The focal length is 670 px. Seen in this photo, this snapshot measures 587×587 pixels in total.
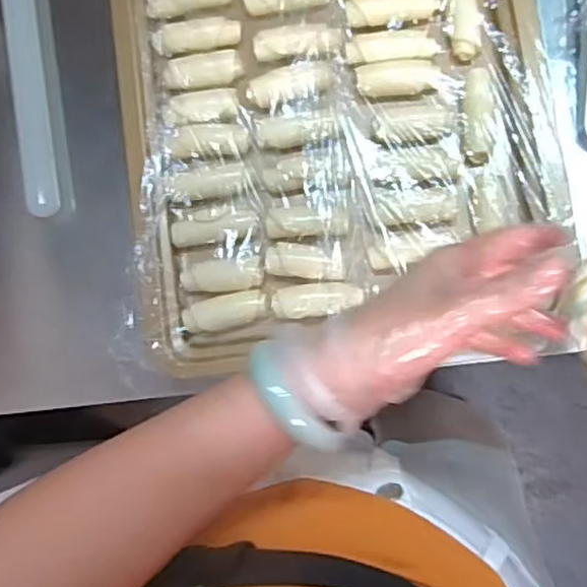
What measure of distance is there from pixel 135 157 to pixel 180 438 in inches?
11.61

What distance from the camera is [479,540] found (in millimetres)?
411

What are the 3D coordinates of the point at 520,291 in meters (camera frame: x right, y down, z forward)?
(0.099, -0.001, 0.291)

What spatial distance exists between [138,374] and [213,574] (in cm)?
22.2

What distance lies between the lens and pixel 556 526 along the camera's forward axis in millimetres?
1315

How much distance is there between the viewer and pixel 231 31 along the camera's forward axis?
544mm

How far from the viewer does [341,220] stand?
517 millimetres

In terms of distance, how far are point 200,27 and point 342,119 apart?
14.2cm

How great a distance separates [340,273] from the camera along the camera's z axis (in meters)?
0.516

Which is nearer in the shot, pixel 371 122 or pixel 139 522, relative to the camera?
pixel 139 522

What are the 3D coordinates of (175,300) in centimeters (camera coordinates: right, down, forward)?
(-9.5, 0.4, 53.9)

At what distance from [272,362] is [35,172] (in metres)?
0.351

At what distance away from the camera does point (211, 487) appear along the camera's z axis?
1.093 feet

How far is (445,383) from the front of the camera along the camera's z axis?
4.369 feet

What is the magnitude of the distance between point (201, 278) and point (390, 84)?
21.5 cm

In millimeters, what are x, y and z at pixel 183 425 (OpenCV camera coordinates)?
(-54, 63, 329)

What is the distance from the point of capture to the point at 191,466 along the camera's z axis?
329 millimetres

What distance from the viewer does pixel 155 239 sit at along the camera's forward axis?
0.538 meters

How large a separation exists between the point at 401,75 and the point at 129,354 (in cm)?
31.2

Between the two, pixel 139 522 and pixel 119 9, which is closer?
pixel 139 522
